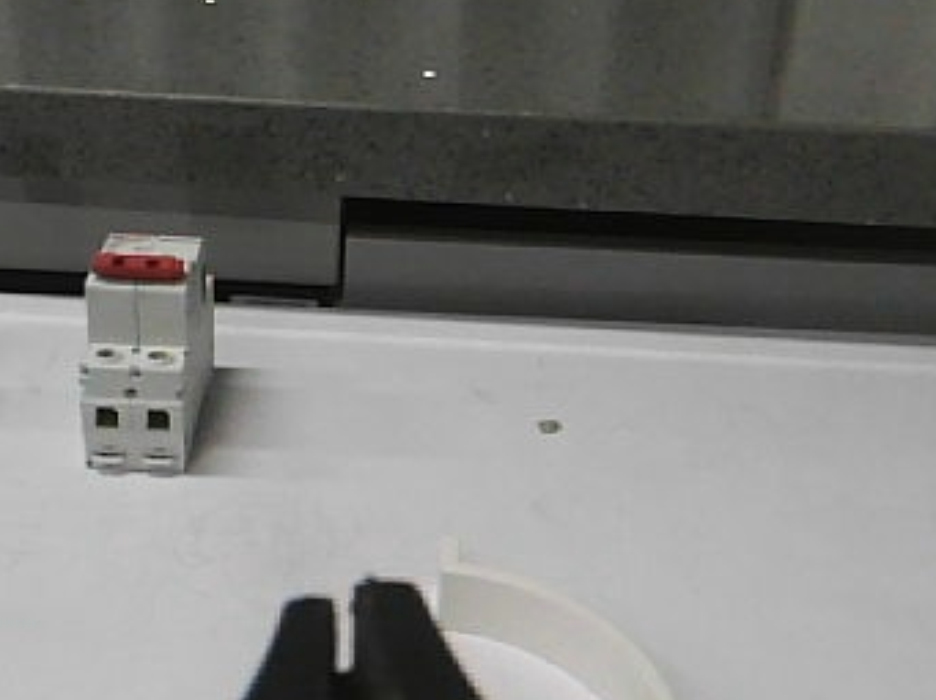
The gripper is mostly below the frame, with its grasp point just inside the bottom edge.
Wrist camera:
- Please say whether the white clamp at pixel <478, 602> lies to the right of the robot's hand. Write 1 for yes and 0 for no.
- 1
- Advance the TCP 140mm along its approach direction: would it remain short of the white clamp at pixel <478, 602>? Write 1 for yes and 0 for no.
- 1
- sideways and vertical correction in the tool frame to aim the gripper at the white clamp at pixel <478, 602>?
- 36mm to the right, 146mm down
